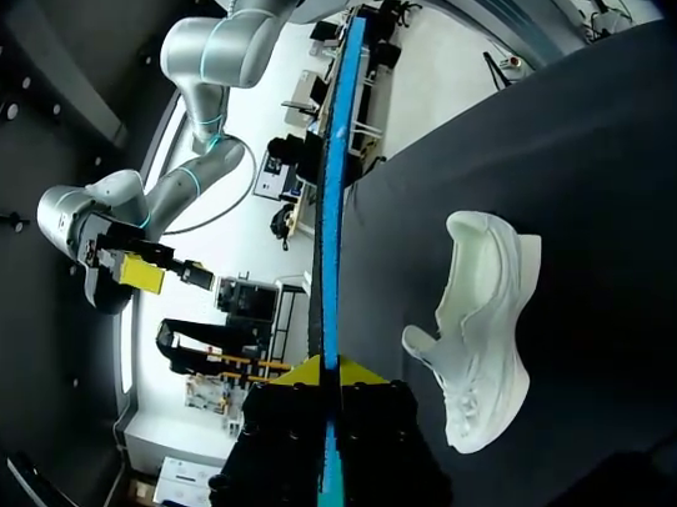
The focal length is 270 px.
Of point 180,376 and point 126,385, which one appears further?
point 180,376

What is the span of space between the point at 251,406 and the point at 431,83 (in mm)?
2664

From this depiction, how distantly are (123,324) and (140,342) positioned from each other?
2.096 feet

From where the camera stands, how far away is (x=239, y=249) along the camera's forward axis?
2985 mm

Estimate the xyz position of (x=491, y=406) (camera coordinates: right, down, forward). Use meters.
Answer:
(0.166, 0.163, 0.213)

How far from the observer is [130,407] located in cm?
233.5

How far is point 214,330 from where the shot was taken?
209.4 cm

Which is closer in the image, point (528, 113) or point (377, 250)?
point (528, 113)

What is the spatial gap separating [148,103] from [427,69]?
326.2 cm

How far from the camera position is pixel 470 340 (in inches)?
8.62

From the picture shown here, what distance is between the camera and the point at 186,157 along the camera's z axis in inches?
110.18

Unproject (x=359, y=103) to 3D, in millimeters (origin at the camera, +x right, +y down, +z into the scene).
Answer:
(322, -2264, 3508)

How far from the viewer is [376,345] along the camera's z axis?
57.9 cm

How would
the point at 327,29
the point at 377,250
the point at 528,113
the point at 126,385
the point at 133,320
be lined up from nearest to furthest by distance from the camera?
1. the point at 528,113
2. the point at 377,250
3. the point at 126,385
4. the point at 133,320
5. the point at 327,29

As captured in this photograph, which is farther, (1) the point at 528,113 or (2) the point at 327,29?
(2) the point at 327,29

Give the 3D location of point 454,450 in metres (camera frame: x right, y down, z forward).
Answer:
(0.171, 0.285, 0.278)

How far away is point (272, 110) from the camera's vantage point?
308.2cm

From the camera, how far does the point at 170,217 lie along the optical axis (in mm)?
461

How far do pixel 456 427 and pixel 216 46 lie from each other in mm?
603

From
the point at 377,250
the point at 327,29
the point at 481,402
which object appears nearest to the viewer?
the point at 481,402

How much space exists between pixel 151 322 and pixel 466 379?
3568mm

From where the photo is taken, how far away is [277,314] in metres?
2.633

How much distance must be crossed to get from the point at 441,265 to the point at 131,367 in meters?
3.763
